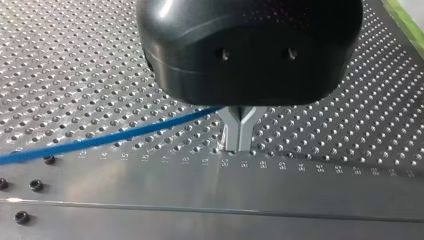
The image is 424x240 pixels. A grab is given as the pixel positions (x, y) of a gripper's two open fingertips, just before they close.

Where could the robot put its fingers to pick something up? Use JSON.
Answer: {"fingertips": [[136, 124], [143, 145]]}

